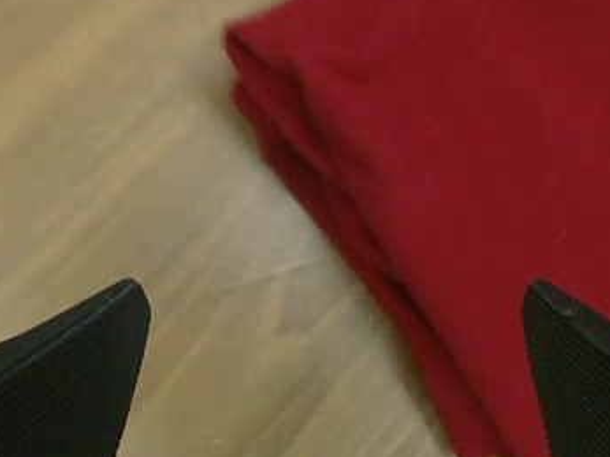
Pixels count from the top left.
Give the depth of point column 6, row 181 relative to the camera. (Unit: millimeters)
262 millimetres
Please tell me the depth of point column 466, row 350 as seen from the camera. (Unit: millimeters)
256 millimetres
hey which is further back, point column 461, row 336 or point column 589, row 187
Point column 589, row 187
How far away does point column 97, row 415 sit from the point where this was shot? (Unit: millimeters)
126 millimetres
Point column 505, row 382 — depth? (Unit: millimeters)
258 millimetres
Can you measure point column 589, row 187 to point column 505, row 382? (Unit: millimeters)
100 millimetres
